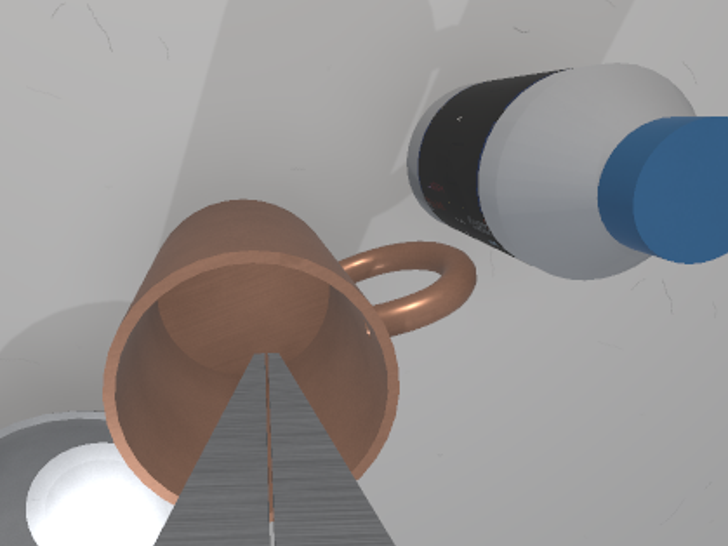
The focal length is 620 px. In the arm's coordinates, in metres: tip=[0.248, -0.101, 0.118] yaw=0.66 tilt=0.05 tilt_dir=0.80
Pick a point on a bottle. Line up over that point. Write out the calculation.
Bottle: pixel (586, 171)
Where the gripper would land: (248, 252)
Error right in the picture: about 0.076 m
Error up in the picture: about 0.036 m
Picture right, in the arm's axes = (cos(yaw), sin(yaw)) = (cos(0.66), sin(0.66)) = (0.790, 0.613)
Picture up, in the arm's axes = (-sin(yaw), cos(yaw)) = (-0.613, 0.790)
Move = error right * picture right + error up * picture up = 0.076 * (0.790, 0.613) + 0.036 * (-0.613, 0.790) = (0.038, 0.075) m
Target = tip + move = (0.248, -0.101) + (0.038, 0.075) = (0.286, -0.026) m
Length of the move = sqrt(0.038^2 + 0.075^2) = 0.084 m
Lined up already (within 0.02 m)? 0.084 >= 0.02, so no
